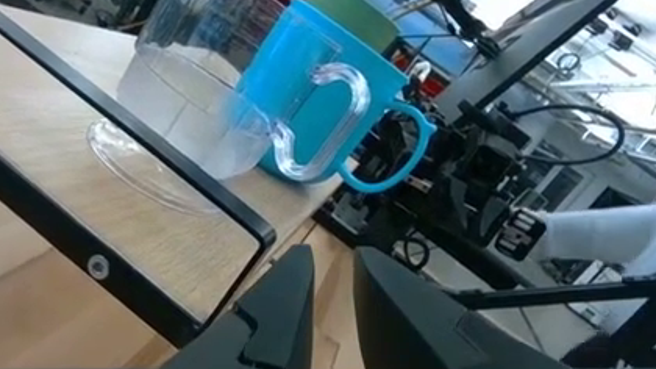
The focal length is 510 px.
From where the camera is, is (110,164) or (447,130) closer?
(110,164)

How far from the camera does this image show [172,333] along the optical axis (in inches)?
5.53

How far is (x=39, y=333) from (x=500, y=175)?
50.3 centimetres

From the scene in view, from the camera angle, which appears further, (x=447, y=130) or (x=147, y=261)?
(x=447, y=130)

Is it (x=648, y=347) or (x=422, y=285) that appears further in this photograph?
(x=648, y=347)

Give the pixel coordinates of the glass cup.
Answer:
[194, 41]

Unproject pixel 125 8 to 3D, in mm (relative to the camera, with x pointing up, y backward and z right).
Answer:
(1606, -4455, -1848)

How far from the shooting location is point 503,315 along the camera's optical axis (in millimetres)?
779

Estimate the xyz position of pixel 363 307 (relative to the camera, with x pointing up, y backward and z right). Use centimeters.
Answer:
(-2.3, -9.7, 0.6)

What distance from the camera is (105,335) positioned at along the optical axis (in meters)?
0.297

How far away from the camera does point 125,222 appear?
156 millimetres

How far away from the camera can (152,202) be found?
0.175 meters

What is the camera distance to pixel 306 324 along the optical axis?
7.7 centimetres

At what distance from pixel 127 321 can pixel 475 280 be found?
0.631 meters

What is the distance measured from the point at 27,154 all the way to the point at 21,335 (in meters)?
0.160

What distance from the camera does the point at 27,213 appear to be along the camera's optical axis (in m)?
0.141

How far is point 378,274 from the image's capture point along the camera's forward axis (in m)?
0.090

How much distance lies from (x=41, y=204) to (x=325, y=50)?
0.559 feet
